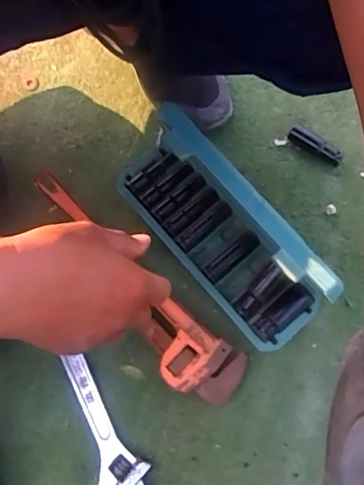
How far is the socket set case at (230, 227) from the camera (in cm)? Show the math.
Opposite edges: (159, 108), (335, 300)
Physical size ≈ 30.2 cm
Size in the image = √((335 - 159)² + (300 - 108)²) = 260 px
Focal length ≈ 500 px
Depth = focal length · physical size / size in the image = 500 · 30.2 / 260 = 58.1 cm
